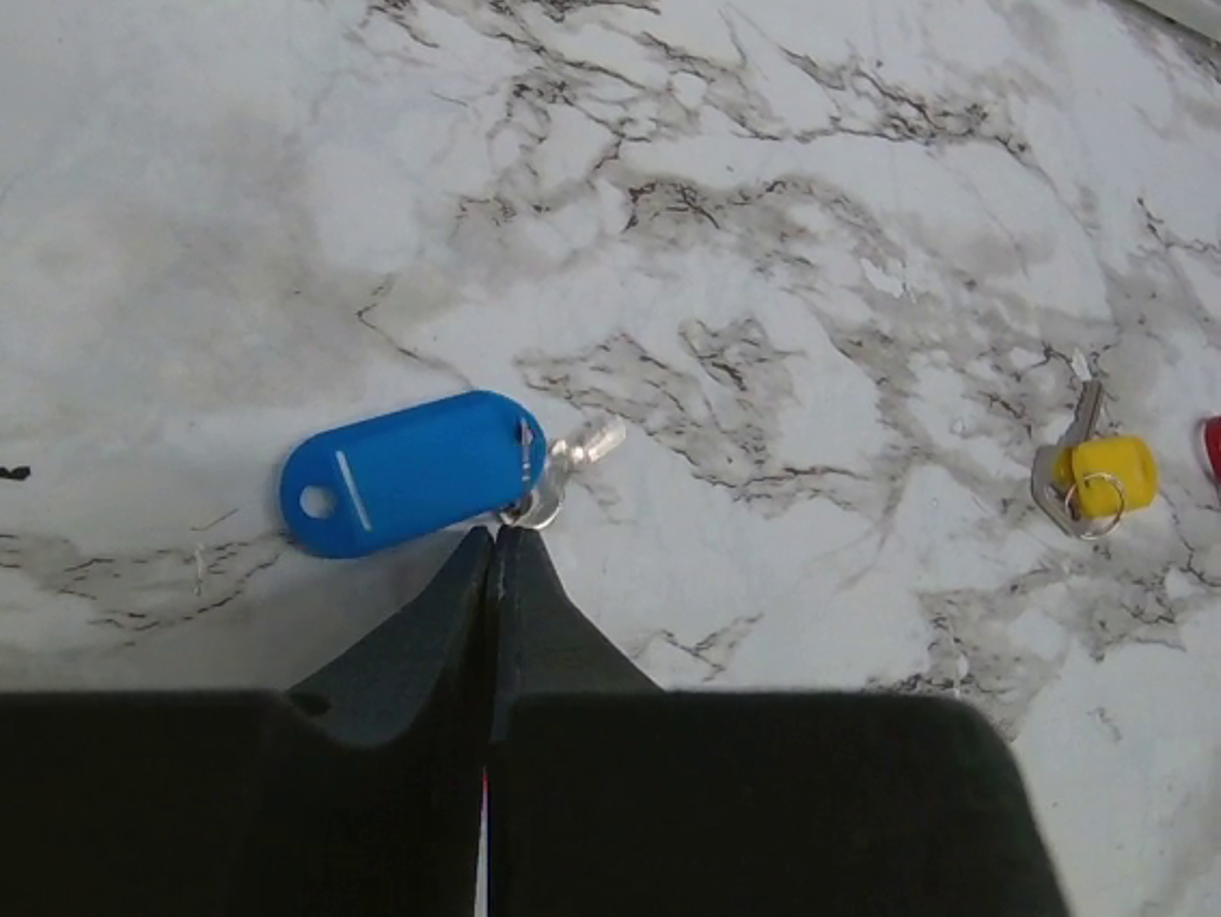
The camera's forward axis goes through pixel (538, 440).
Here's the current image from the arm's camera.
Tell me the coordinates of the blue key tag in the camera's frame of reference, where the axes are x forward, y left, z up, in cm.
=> [14.1, 2.5, -0.7]
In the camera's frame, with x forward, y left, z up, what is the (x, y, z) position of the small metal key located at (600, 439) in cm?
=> [17.0, -1.2, 0.0]
